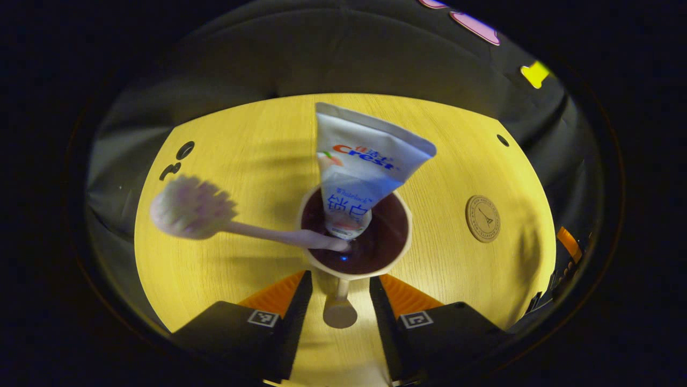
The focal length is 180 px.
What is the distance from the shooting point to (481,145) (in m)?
0.302

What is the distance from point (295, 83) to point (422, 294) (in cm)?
41.8

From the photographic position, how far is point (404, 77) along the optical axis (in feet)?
0.875

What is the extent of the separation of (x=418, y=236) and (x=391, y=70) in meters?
0.355

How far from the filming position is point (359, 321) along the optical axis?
15.2 cm

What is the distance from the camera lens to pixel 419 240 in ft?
0.660

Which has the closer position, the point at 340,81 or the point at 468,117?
the point at 340,81

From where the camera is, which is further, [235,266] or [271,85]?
[271,85]

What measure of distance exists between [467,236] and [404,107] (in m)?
0.325

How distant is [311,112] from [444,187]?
28.5 centimetres

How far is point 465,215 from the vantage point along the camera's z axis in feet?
0.726

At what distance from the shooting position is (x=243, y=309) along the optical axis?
0.197 feet

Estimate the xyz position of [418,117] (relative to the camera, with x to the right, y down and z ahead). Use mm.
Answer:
(165, -197, 313)

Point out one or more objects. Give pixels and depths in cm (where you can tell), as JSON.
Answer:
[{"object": "toothbrush", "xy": [225, 220]}, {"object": "cup", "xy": [400, 252], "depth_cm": 10.7}]

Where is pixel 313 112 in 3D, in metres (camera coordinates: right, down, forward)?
(-0.058, -0.188, 0.293)

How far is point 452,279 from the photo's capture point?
0.582 ft

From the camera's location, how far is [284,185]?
223mm

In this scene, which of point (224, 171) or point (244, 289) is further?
point (224, 171)
